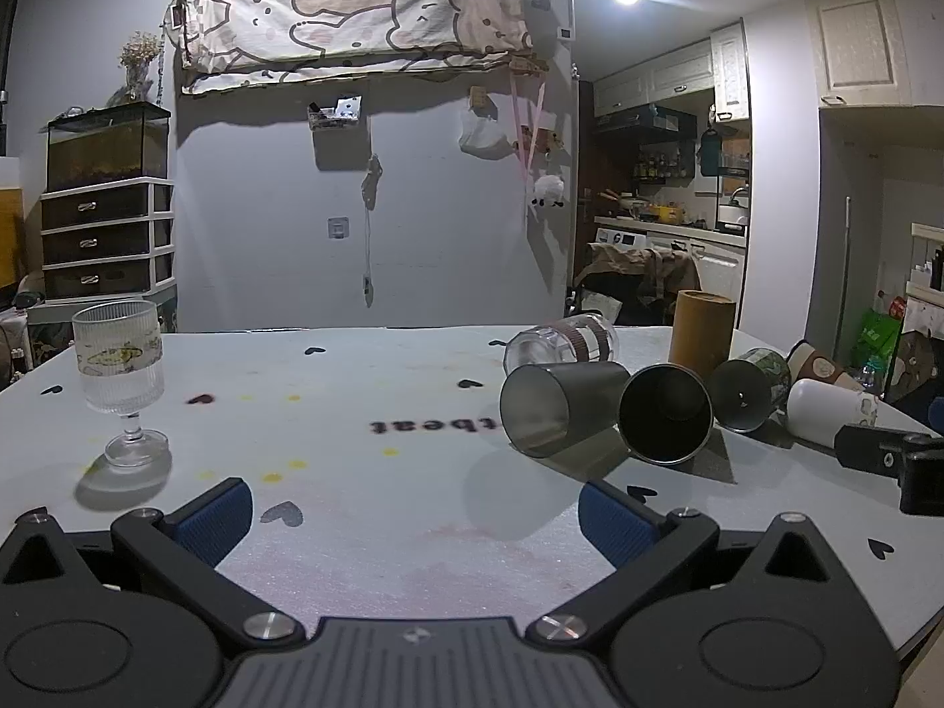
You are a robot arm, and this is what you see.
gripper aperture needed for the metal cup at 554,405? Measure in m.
Close to 0.064 metres.
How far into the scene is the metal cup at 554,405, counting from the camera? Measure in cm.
Depth: 35.9 centimetres.
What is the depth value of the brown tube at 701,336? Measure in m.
Close to 0.445 metres.
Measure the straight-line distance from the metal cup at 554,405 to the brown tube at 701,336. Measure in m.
Around 0.217 metres, point to point.
